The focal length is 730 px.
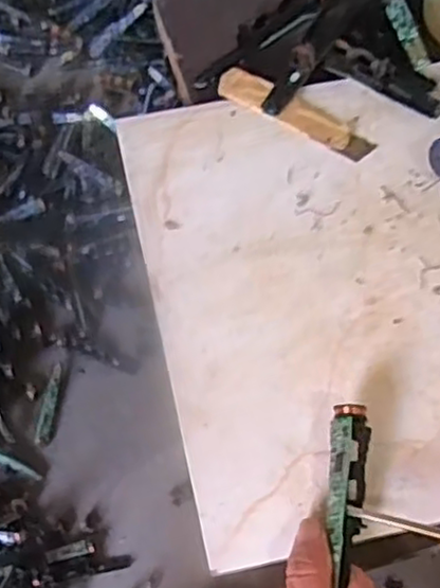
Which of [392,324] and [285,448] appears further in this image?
[392,324]

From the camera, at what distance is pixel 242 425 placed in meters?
0.388

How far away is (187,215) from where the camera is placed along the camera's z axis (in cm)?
45.6

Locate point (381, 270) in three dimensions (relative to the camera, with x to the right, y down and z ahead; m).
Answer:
(0.096, -0.012, 0.438)

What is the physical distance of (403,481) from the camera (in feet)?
1.231

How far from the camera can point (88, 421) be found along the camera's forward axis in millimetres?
863

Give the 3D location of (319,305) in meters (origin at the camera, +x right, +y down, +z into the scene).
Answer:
(0.057, 0.008, 0.419)

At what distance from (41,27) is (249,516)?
90.4cm

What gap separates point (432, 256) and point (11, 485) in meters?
0.567

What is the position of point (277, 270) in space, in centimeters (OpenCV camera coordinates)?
(3.4, -1.1, 43.5)

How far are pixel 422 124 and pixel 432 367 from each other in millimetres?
165

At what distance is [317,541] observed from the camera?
343mm

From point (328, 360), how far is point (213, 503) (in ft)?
0.339

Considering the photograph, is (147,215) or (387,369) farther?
(147,215)

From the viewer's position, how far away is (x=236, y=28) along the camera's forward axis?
0.530 metres

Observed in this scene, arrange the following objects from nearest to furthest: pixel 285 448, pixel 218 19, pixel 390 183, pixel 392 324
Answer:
1. pixel 285 448
2. pixel 392 324
3. pixel 390 183
4. pixel 218 19

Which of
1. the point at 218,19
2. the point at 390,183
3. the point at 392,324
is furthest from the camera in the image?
the point at 218,19

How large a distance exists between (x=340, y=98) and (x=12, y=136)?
2.019ft

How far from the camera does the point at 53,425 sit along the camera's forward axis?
847mm

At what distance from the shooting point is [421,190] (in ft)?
1.532

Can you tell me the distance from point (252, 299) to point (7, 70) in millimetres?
774

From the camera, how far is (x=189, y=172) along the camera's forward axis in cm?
47.3

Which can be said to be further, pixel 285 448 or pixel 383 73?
pixel 383 73
